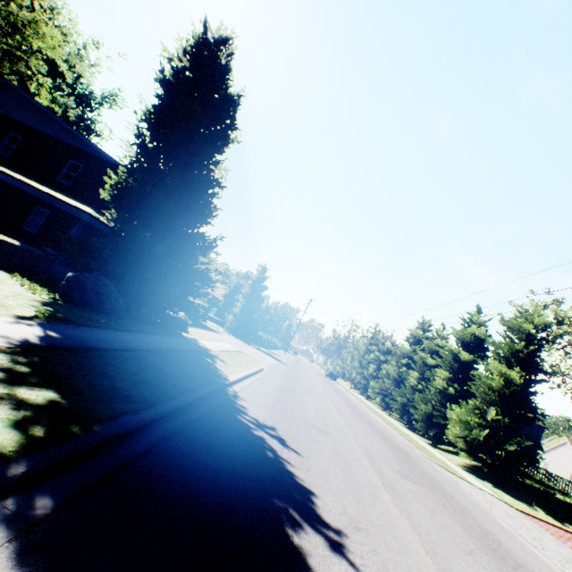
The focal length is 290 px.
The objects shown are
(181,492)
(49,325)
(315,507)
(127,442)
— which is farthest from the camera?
(49,325)

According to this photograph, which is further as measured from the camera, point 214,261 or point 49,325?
point 214,261

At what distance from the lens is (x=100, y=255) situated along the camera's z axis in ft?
39.7

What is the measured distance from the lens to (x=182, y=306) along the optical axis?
1430cm

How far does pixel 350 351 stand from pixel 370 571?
66.2 metres

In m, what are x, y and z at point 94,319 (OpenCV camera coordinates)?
(-5.50, 0.96, 8.21)

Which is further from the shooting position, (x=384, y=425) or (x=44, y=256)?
(x=384, y=425)

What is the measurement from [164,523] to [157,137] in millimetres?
14150

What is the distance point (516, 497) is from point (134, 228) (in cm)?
2238

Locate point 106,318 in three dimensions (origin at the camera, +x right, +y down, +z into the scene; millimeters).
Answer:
(-5727, 1043, 9141)

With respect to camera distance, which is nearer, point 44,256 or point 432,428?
point 44,256

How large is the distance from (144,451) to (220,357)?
8.82m

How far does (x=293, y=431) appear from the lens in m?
7.09

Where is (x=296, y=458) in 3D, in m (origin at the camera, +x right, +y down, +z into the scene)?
(0.19, 3.25, 5.41)

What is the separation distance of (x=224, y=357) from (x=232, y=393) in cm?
523

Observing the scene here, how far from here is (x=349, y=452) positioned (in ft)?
25.3

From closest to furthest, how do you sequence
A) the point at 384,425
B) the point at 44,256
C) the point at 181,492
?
the point at 181,492, the point at 44,256, the point at 384,425

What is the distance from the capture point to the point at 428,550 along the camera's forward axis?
4348 millimetres

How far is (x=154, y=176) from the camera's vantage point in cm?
1300

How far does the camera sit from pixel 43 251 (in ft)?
34.8

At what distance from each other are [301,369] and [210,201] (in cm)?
2683

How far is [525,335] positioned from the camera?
17.5 meters

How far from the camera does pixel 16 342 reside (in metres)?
4.12
